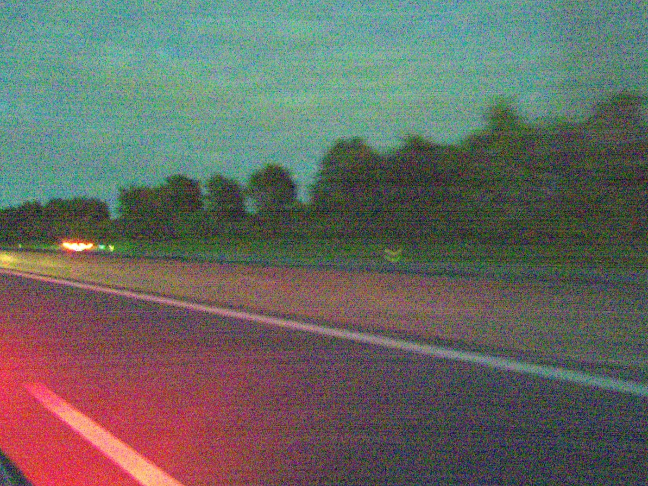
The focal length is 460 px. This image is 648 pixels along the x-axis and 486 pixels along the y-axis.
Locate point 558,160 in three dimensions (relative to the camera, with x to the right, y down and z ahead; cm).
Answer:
(1427, -486, 2689)

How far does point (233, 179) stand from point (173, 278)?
146 feet

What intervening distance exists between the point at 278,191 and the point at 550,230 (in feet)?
88.5

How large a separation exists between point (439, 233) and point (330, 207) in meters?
15.1

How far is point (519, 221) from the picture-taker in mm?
31856

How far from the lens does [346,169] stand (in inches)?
1517

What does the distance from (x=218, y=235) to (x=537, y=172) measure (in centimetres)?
3796

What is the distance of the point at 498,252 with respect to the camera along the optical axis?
3010cm

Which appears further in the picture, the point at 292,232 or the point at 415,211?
the point at 292,232

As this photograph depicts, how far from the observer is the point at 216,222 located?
5558 cm

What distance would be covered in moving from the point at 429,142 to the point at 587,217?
12881 millimetres

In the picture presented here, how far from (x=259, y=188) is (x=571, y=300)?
44.4 meters

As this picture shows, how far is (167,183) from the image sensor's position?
67.7m

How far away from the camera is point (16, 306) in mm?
10772

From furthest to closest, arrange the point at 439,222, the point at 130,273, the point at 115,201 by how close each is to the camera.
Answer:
the point at 115,201 → the point at 439,222 → the point at 130,273

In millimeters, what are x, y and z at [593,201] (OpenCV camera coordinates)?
(15886, -2384, 26001)

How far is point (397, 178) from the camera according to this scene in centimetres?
3437

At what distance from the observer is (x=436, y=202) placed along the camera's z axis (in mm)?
33265

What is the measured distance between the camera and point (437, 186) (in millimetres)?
34060

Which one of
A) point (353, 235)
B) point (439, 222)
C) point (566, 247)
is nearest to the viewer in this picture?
point (566, 247)

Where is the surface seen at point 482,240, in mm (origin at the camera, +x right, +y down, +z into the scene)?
(11241, -168, 31966)

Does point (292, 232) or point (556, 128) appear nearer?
point (556, 128)

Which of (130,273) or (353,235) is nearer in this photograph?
(130,273)
